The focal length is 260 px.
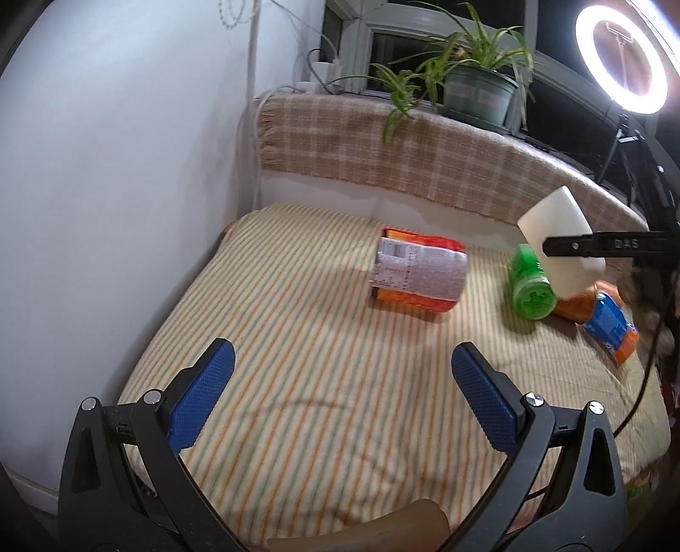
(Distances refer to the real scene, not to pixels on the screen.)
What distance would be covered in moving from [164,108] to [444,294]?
0.376 metres

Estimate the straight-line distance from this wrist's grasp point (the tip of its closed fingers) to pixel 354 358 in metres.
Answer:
0.116

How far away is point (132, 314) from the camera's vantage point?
0.247 m

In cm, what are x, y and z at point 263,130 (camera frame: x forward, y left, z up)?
(38.5, 13.0, 23.4)

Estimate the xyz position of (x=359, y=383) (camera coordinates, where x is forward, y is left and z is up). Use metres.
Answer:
(0.215, -0.017, -0.101)

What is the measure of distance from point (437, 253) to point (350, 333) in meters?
0.119

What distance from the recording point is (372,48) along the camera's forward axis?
79.0 cm

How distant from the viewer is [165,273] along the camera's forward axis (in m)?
0.300

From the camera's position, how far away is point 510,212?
0.358 meters

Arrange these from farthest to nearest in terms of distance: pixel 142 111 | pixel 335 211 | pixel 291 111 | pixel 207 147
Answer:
1. pixel 335 211
2. pixel 291 111
3. pixel 207 147
4. pixel 142 111

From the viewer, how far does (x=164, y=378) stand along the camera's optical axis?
0.189 m

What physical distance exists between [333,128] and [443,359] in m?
0.348

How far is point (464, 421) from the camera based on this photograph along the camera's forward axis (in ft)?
0.611

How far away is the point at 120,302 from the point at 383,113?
0.428 m

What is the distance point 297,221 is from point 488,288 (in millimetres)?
313

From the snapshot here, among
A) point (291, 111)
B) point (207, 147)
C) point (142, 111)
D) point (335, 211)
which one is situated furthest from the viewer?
point (335, 211)

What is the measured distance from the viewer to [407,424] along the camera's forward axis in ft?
0.613

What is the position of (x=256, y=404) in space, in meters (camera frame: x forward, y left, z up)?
(0.188, 0.069, -0.113)

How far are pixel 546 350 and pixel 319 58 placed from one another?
713 mm

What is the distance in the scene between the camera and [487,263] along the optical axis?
0.380 m

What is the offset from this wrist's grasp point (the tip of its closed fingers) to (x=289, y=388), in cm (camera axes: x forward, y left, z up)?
(7.5, 4.4, -6.8)

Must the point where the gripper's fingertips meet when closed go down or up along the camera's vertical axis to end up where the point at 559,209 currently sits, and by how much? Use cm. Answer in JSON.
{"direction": "up", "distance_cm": 9.0}

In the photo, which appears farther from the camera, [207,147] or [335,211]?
[335,211]

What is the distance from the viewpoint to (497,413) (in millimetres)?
64

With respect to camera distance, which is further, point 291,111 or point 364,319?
point 291,111

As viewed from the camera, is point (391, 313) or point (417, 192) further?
point (417, 192)

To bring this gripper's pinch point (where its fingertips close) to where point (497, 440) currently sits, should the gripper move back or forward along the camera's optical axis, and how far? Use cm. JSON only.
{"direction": "back", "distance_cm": 7.1}
